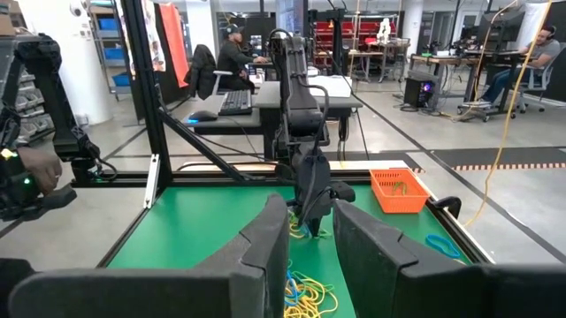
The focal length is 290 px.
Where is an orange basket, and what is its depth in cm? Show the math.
Location: (398, 202)
Endpoints: (373, 191), (425, 191)
Size in the image = 425 − 373 = 52 px
Physical size ≈ 12.7 cm
Distance from the camera = focal length × physical size ÷ size in the image = 290 × 12.7 ÷ 52 = 70.8 cm
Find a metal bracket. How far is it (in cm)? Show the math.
Location: (154, 162)
Endpoints: (148, 207), (156, 155)
Size in the image = √((156 − 148)² + (207 − 155)²) = 53 px
Physical size ≈ 14.2 cm
Distance from the camera = focal length × physical size ÷ size in the image = 290 × 14.2 ÷ 53 = 77.7 cm
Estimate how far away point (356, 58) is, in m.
5.19
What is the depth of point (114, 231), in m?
2.03
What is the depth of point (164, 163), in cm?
81.1
